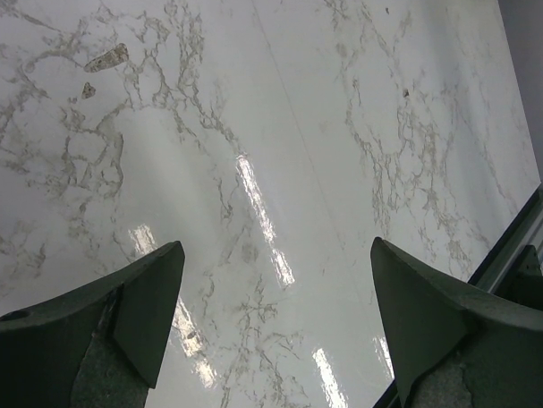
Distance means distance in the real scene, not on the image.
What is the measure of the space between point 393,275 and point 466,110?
0.41 meters

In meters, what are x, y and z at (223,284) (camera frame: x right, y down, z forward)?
(-0.029, 0.049, 0.211)

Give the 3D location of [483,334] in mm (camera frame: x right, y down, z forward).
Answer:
(41, 25, 66)

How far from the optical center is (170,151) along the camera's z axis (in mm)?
199

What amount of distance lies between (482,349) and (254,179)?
0.591ft

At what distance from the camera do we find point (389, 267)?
0.12 m

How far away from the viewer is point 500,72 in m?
0.53

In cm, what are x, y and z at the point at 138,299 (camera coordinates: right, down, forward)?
(-3.9, 2.8, 10.3)

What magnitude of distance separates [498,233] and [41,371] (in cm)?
53.4

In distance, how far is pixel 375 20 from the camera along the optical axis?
1.096 ft

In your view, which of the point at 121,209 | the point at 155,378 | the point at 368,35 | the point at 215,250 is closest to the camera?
the point at 155,378

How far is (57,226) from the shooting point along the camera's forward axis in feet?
0.54

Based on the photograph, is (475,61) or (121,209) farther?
(475,61)

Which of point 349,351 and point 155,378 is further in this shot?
point 349,351

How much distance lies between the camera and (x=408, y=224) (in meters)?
0.34

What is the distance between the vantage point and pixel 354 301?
27.9 centimetres

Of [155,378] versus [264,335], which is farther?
[264,335]

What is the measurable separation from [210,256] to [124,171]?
0.07m

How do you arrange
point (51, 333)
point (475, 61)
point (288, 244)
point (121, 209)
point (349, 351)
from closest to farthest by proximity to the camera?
point (51, 333), point (121, 209), point (288, 244), point (349, 351), point (475, 61)

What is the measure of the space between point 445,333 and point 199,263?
5.81 inches

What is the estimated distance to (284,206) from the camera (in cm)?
24.5

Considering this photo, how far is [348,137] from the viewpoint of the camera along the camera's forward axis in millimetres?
293

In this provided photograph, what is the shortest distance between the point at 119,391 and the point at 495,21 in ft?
2.21
